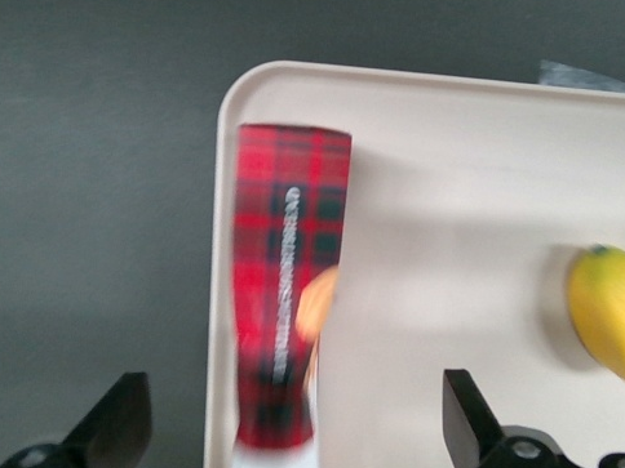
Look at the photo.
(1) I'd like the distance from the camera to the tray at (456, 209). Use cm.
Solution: 29.3 centimetres
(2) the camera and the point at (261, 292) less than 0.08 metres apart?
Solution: no
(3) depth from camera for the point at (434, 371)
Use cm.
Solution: 30.6 centimetres
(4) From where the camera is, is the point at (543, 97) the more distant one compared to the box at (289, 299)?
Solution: yes
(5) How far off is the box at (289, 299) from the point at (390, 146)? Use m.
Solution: 0.135 metres
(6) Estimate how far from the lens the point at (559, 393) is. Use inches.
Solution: 12.4 inches
